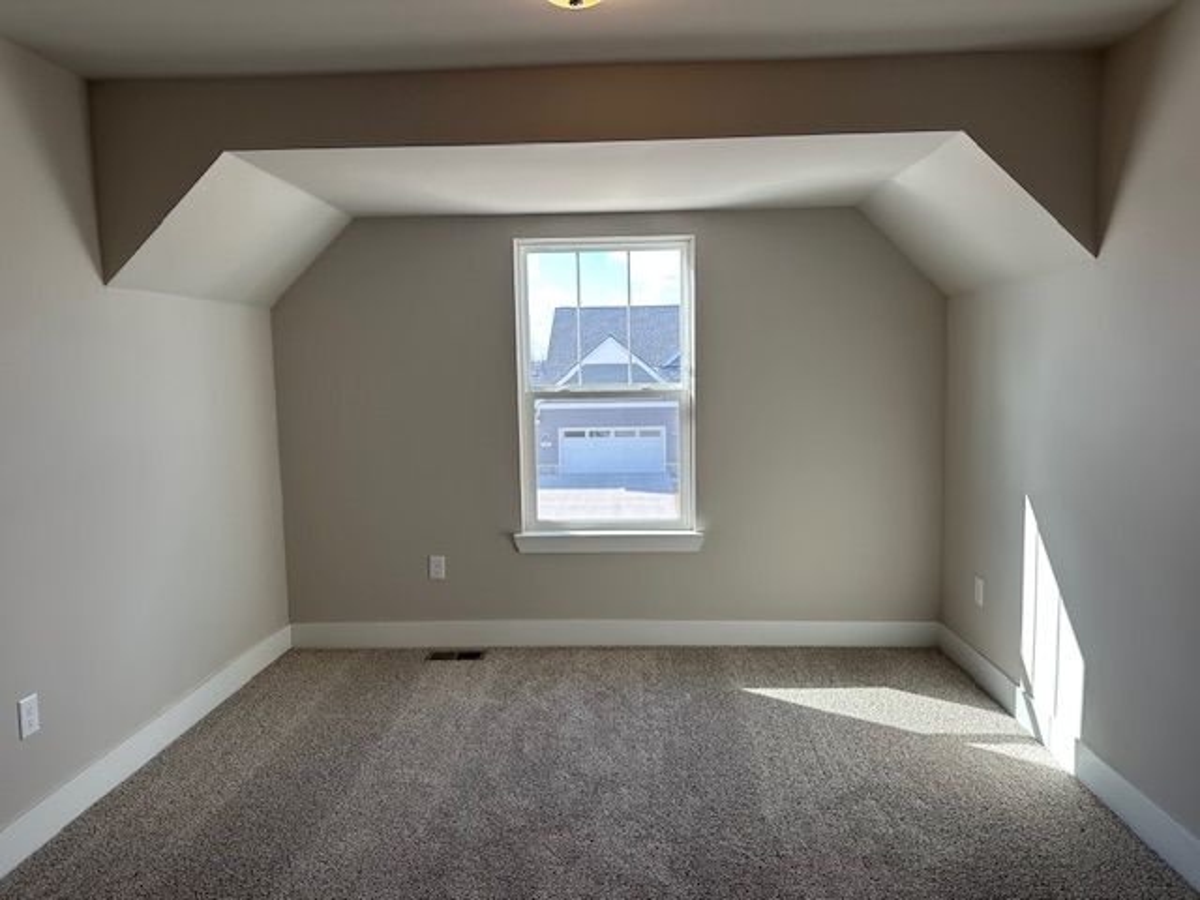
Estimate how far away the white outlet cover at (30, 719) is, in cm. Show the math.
Opposite edges: (28, 695), (30, 737)
Physical span ≈ 12.0 cm
Span in the image = √((30 − 28)² + (737 − 695)²) = 42 px
Focal length ≈ 850 px
Distance = focal length × physical span / span in the image = 850 × 12.0 / 42 = 242.9 cm
